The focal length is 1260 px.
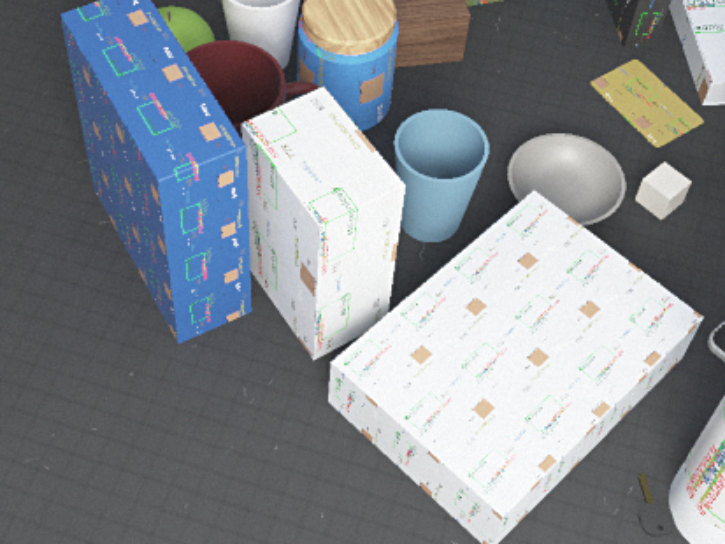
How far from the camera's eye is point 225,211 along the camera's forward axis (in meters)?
0.82

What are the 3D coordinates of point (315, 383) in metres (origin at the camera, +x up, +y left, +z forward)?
(-0.081, 0.035, 0.915)

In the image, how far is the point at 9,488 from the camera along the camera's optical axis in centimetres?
85.6

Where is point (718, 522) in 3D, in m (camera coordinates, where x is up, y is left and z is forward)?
(-0.159, -0.227, 0.824)

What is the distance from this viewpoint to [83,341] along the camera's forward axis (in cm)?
92.3

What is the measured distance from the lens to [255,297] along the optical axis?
953mm

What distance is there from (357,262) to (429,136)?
160 millimetres

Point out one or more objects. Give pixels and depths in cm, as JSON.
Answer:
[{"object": "key", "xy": [653, 513], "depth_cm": 87.2}, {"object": "box", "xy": [162, 160], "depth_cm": 77.2}]

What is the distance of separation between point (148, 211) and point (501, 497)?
294 mm

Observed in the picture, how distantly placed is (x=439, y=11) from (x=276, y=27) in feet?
0.46

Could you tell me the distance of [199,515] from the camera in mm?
854

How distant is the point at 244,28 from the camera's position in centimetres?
102.2

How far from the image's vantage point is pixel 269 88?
97.5cm

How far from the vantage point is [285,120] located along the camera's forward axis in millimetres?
832
